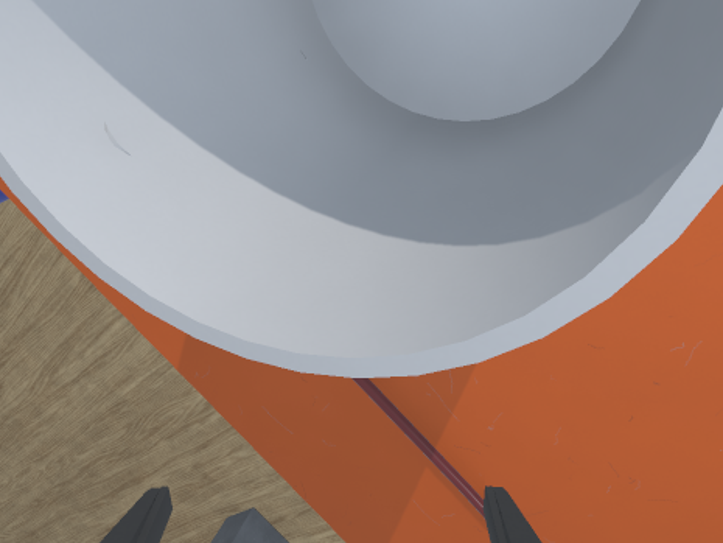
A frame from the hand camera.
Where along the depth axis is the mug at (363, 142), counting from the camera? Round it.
About 13 centimeters.

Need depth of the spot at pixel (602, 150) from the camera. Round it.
About 8 centimeters.

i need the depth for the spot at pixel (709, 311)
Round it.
About 16 centimeters.

